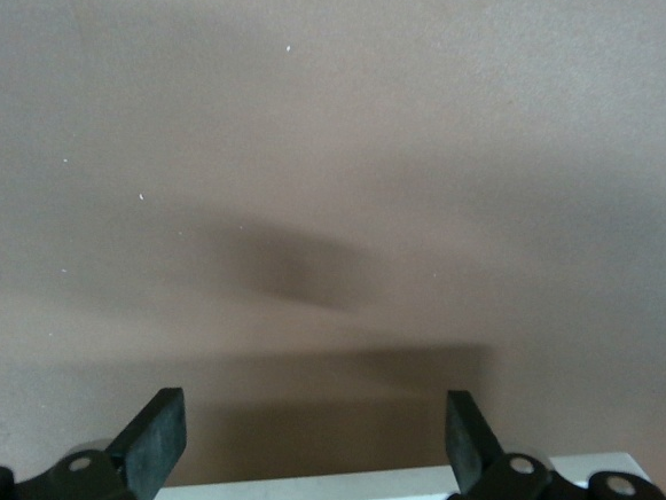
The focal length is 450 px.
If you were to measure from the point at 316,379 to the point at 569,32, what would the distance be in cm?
20.9

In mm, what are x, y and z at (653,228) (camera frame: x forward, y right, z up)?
(216, 160, 11)

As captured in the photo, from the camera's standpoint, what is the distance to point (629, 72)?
0.186 metres

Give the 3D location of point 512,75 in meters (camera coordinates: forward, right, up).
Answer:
(0.187, 0.077, 0.075)

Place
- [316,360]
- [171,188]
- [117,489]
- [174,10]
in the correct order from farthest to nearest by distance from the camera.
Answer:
[316,360]
[171,188]
[174,10]
[117,489]

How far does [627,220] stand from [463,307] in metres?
0.091

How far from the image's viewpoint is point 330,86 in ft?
0.619

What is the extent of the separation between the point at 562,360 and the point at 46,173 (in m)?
0.283

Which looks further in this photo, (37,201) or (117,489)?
(37,201)

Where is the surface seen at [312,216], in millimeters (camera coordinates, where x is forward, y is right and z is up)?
(213, -10, 16)

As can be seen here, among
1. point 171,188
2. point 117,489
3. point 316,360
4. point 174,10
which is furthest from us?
point 316,360

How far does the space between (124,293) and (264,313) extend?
72mm

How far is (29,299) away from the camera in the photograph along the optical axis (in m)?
0.230

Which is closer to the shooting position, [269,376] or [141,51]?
[141,51]

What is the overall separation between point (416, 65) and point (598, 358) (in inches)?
7.61

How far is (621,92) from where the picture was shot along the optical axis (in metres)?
0.190

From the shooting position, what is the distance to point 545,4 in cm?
17.6

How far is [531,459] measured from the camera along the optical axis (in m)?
0.105

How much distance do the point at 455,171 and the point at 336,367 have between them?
0.410 feet

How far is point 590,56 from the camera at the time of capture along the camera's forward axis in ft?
0.602

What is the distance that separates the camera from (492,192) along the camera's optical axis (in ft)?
0.683

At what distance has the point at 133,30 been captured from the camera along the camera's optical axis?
179mm
